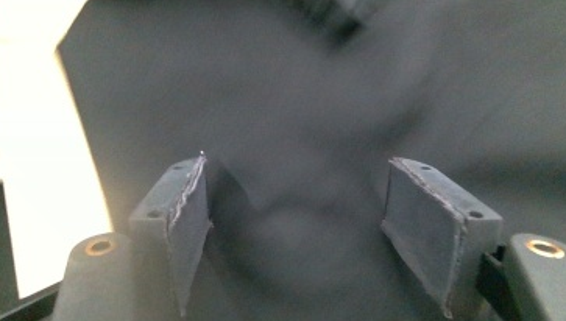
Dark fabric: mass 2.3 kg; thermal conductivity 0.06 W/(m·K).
[request] Find the depth of the surface at [283, 64]. Measure in cm. No need to be exact. Answer in a sentence.
[reply] By my estimate, the surface at [283, 64] is 20 centimeters from the camera.
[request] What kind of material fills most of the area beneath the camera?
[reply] Dark, wrinkled fabric.
[request] how far away is the cloth at [289, 91] from the surface at [283, 64]
Measure in cm. No need to be exact. Answer in a sentence.
[reply] The surface at [283, 64] and the cloth at [289, 91] sit about 2 centimeters from each other.
[request] I'd like the distance from the camera to the cloth at [289, 91]. Measure in cm. No need to be exact. Answer in a sentence.
[reply] In camera coordinates, the cloth at [289, 91] has a depth of 19 centimeters.
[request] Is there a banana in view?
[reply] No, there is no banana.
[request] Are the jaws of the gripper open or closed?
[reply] The jaws of the gripper are open.
[request] The surface at [256, 206] is how far from the camera? Measure in cm. No need to be exact. Answer in a sentence.
[reply] The surface at [256, 206] lies at roughly 16 centimeters from the camera.
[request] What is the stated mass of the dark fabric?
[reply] The stated mass of the dark fabric is 2.3 kg.
